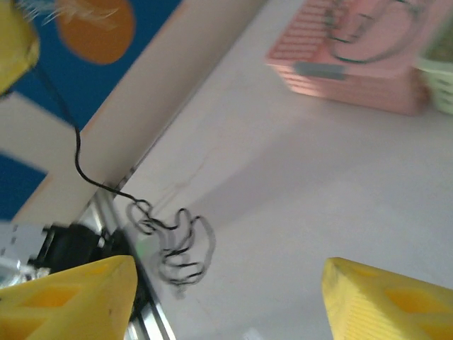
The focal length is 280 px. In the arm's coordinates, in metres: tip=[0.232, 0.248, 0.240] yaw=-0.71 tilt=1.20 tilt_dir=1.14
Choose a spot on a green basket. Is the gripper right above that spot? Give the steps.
Green basket: pixel (441, 47)
Where the gripper would land: (379, 335)
Offset right in the picture: about 0.138 m
Offset up in the picture: about 0.224 m
Picture right, in the arm's axes = (cos(yaw), sin(yaw)) = (cos(-0.71), sin(-0.71)) = (0.758, -0.652)
Picture up, in the arm's axes = (-sin(yaw), cos(yaw)) = (0.652, 0.758)
Move = offset right * picture right + offset up * picture up = 0.138 * (0.758, -0.652) + 0.224 * (0.652, 0.758) = (0.251, 0.080) m
New position = tip + move = (0.232, 0.248) + (0.251, 0.080) = (0.483, 0.328) m
Length of the move = sqrt(0.251^2 + 0.080^2) = 0.263 m
Lined up (within 0.02 m)? 0.263 >= 0.02, so no
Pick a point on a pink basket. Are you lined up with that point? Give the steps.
Pink basket: pixel (387, 84)
Where the gripper would land: (379, 335)
Offset right in the picture: about 0.087 m
Offset up in the picture: about 0.212 m
Picture right, in the arm's axes = (cos(yaw), sin(yaw)) = (cos(-0.71), sin(-0.71)) = (0.758, -0.652)
Picture up, in the arm's axes = (-sin(yaw), cos(yaw)) = (0.652, 0.758)
Move = offset right * picture right + offset up * picture up = 0.087 * (0.758, -0.652) + 0.212 * (0.652, 0.758) = (0.204, 0.104) m
New position = tip + move = (0.232, 0.248) + (0.204, 0.104) = (0.436, 0.352) m
Length of the move = sqrt(0.204^2 + 0.104^2) = 0.229 m
Lined up (within 0.02 m)? 0.229 >= 0.02, so no
